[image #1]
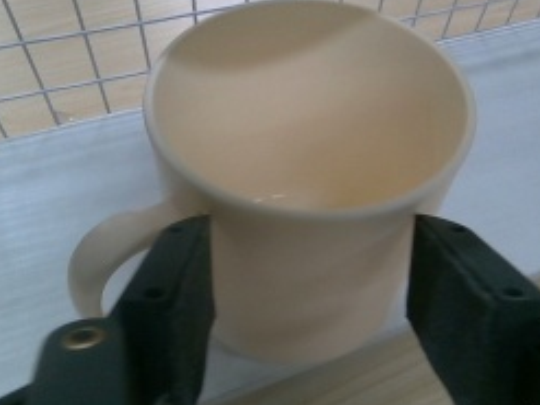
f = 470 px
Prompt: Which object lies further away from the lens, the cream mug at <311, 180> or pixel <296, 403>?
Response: the cream mug at <311, 180>

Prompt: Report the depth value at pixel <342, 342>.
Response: 0.165 metres

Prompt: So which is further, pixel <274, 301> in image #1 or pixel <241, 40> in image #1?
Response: pixel <241, 40> in image #1

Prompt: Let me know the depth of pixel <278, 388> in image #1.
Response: 0.177 metres

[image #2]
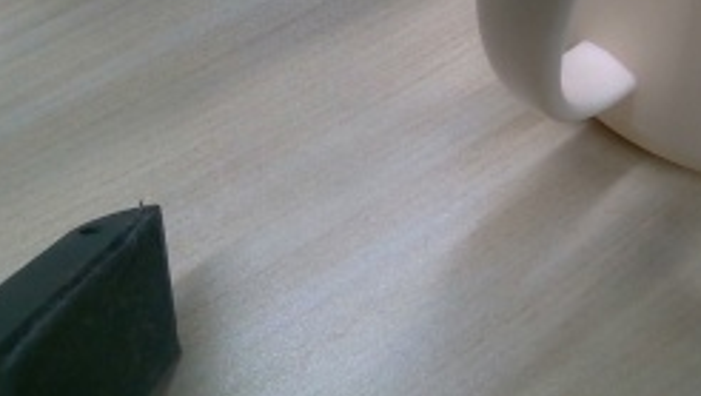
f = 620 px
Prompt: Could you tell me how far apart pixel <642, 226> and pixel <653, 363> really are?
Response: 0.024 metres

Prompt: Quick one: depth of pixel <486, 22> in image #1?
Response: 0.328 metres

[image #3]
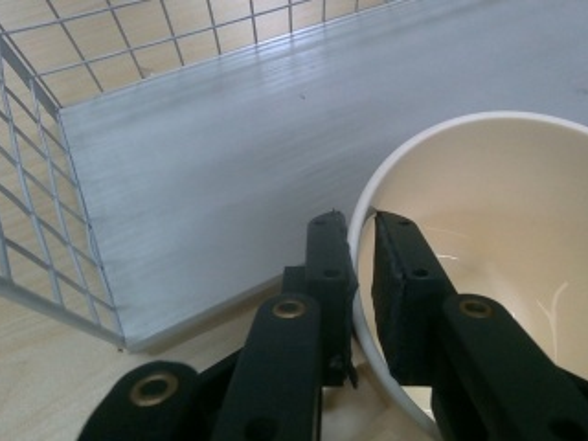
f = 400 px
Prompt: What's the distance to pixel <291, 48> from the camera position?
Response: 0.265 metres

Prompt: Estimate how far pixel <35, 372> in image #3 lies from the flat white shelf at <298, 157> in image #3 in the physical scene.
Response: 0.162 metres

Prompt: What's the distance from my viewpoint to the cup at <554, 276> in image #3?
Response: 0.161 metres

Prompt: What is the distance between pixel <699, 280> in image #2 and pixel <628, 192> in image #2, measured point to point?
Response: 0.019 metres

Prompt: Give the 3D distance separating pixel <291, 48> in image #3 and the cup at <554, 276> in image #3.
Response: 0.206 metres

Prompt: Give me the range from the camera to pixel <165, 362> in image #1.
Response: 0.072 metres

